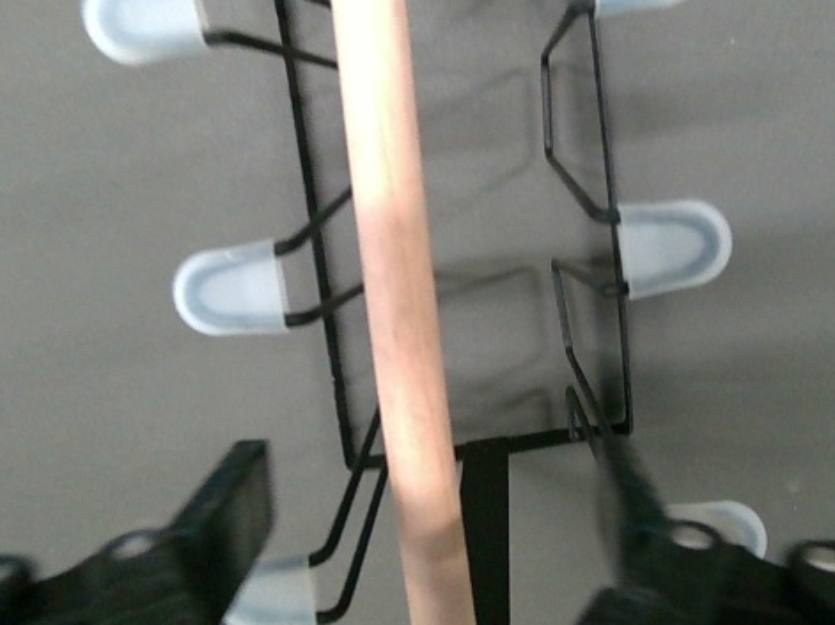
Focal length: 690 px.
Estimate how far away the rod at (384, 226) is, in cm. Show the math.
Real size ≈ 1.3 cm
Edges: (358, 230), (428, 222)
Size in the image = √((428 − 358)² + (230 − 222)²) = 70 px
Distance from the camera = focal length × real size / size in the image = 690 × 1.3 / 70 = 12.8 cm
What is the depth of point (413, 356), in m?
0.13
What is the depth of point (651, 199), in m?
0.30
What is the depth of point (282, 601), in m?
0.16
